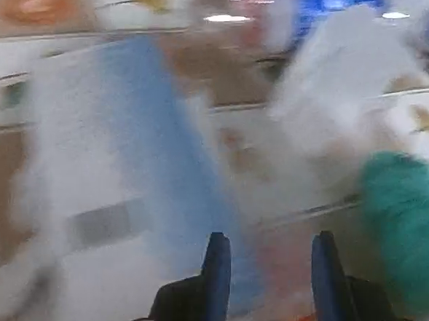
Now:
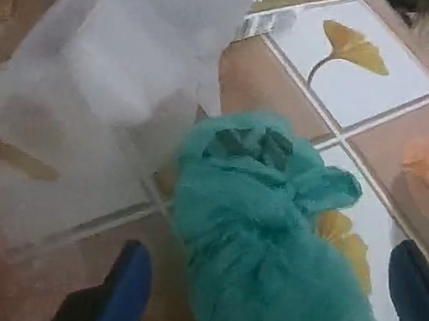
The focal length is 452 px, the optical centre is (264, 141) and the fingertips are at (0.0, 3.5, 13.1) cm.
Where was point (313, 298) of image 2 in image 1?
out of view
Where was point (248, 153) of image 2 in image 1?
[417, 165]
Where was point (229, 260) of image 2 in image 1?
[413, 221]
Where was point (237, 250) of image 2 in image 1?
[418, 214]
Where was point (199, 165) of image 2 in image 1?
[387, 172]
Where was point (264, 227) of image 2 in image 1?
out of view
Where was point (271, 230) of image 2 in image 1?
out of view
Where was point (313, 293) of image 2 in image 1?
out of view
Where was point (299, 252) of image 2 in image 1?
out of view
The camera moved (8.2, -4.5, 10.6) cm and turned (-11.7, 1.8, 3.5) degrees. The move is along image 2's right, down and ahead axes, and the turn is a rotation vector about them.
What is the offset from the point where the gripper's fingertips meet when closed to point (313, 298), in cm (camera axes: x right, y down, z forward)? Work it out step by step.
Match in image 1: out of view, so can't triangulate
Depth: about 11.8 cm
Right of the camera: about 1.3 cm
Down from the camera: about 4.3 cm
Offset = (right, down, depth) - fingertips = (1.3, 4.3, 11.8) - (0.0, 3.5, 13.1) = (1.3, 0.8, -1.3) cm
Between the fingers? yes
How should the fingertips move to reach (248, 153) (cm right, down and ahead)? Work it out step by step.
Match in image 1: (417, 165)
Lens distortion: too large to triangulate
Depth: about 14.1 cm
Right of the camera = (x - centre x) * depth / focal length = (248 - 264) * 14.1 / 452 = -0.5 cm
Down from the camera = (y - centre y) * depth / focal length = (153 - 141) * 14.1 / 452 = 0.4 cm
Offset = (right, down, depth) - fingertips = (-0.5, 0.4, 14.1) - (0.0, 3.5, 13.1) = (-0.5, -3.1, 1.0) cm
Between the fingers? no
